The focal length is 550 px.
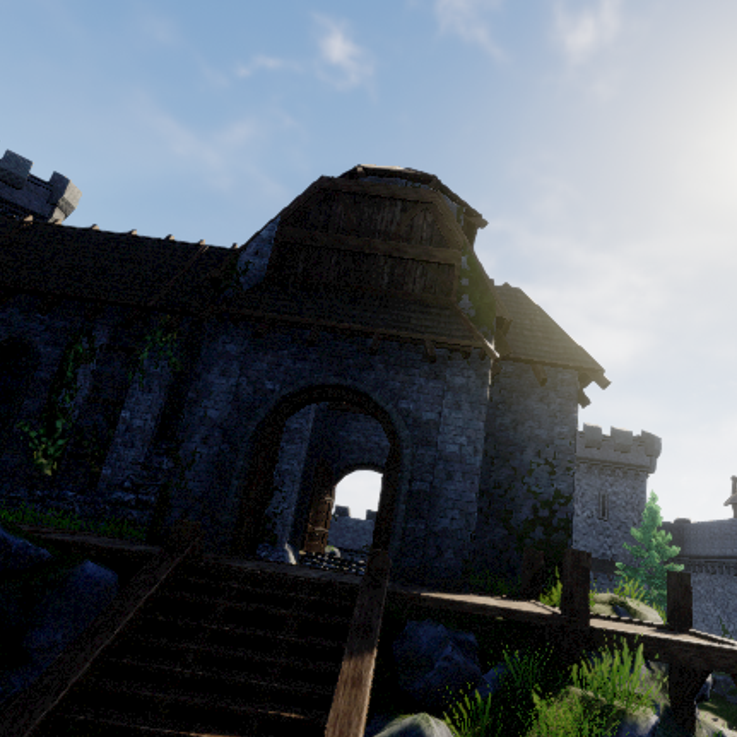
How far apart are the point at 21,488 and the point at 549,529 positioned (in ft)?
43.8

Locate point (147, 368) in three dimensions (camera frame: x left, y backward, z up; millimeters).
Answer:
(5906, -15479, 23)

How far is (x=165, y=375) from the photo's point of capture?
50.5 feet

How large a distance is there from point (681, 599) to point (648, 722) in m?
5.24

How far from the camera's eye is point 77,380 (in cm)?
1551

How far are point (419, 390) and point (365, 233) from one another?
4182 millimetres

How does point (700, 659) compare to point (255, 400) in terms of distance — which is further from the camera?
point (255, 400)

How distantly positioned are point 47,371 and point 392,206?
10.5m

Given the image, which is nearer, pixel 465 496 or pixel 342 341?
pixel 465 496

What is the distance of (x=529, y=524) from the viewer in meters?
13.7

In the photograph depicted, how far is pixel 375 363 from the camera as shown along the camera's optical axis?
39.9 ft

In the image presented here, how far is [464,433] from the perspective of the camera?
11.5 meters

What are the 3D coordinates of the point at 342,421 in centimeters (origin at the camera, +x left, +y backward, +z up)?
(98, -2358, -223)

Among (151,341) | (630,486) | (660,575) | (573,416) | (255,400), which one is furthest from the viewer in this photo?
(630,486)

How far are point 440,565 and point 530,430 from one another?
5.23m

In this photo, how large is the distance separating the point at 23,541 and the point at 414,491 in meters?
6.53

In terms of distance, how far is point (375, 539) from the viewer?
457 inches

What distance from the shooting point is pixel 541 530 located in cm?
1367

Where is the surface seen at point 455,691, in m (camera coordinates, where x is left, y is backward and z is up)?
(-1.28, -7.91, -4.61)

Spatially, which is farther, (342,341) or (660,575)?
(660,575)

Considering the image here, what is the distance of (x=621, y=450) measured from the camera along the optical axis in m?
44.8

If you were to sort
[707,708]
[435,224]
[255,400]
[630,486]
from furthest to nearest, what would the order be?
[630,486]
[707,708]
[435,224]
[255,400]

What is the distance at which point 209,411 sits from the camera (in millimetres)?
12004
